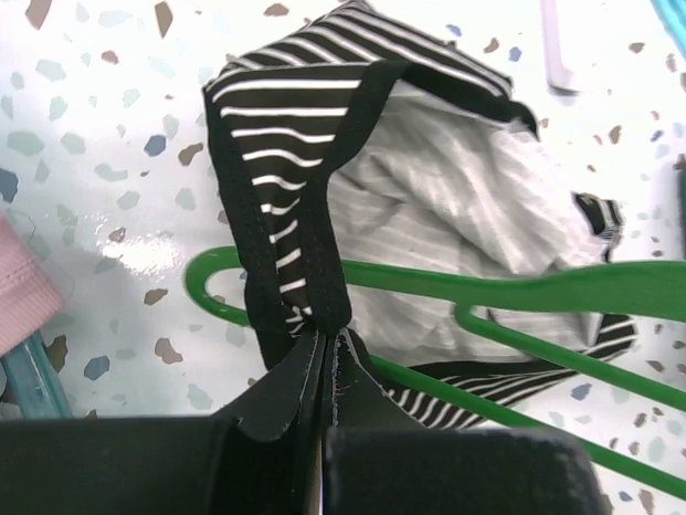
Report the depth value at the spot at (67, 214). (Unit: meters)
0.269 meters
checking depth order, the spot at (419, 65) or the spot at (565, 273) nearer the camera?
the spot at (565, 273)
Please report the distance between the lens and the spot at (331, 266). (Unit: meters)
0.137 meters
